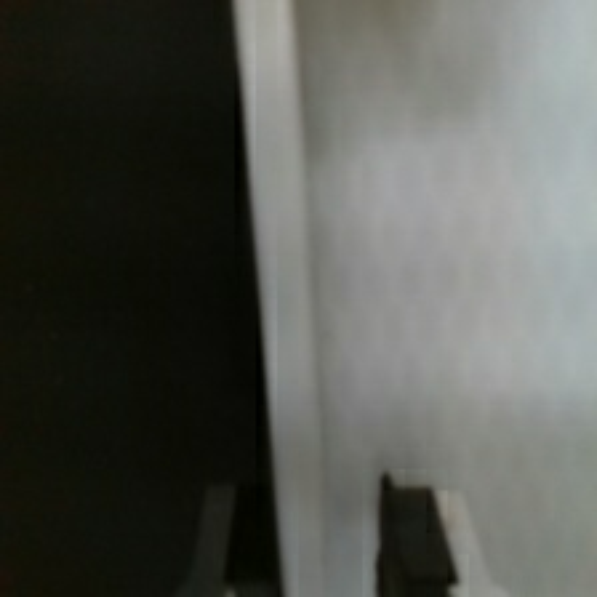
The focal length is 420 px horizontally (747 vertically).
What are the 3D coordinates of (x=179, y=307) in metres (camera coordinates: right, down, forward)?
(-0.026, 0.002, 0.088)

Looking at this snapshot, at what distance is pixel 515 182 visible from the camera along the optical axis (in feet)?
0.26

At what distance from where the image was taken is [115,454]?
94 millimetres

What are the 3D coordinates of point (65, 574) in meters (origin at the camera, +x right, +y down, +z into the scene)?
(-0.055, 0.037, 0.099)

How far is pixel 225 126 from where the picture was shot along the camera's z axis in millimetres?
82

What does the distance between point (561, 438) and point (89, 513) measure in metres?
0.10

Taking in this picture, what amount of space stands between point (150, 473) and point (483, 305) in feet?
0.24

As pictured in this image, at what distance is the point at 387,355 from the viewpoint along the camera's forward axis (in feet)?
0.28

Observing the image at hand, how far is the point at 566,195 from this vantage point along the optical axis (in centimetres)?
8.0

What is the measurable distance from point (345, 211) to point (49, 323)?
2.52 inches

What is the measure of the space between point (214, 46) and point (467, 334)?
59 mm

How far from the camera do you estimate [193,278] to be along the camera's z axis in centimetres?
8.7

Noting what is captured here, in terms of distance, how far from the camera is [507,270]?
0.272 ft

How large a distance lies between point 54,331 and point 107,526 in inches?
1.08

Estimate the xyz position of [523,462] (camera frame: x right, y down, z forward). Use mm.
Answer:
(46, 20, 88)

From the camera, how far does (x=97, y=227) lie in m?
0.09

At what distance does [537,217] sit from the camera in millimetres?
81

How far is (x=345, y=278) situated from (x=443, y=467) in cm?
3.1
